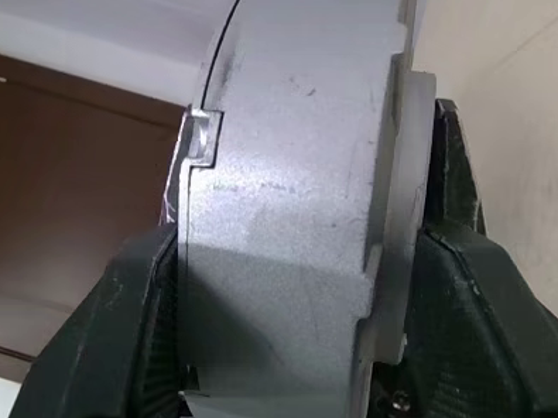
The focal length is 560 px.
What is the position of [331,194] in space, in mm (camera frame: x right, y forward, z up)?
(7, 80, 2)

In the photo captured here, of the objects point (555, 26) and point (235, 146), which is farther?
point (555, 26)

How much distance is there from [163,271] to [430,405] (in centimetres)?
4.5

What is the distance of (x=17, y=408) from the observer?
6.1 centimetres

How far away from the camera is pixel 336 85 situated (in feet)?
0.28

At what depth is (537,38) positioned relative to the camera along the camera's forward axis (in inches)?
16.19

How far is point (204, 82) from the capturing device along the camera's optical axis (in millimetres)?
89

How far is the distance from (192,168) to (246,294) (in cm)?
2.1

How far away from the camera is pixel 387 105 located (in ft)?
0.28

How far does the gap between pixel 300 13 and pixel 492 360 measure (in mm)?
61

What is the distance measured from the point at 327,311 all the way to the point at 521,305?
2.5 cm

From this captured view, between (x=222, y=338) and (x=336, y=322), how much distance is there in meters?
0.02

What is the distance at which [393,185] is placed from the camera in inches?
3.38

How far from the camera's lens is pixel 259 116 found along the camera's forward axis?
86 mm

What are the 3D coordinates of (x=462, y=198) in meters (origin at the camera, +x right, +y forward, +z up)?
(0.032, 0.101, 0.002)

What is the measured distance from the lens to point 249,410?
9.0 centimetres

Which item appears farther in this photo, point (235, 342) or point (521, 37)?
point (521, 37)

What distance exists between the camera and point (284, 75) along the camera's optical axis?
8.8 cm

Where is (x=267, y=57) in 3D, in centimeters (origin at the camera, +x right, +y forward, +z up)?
(-0.2, 9.0, 2.5)
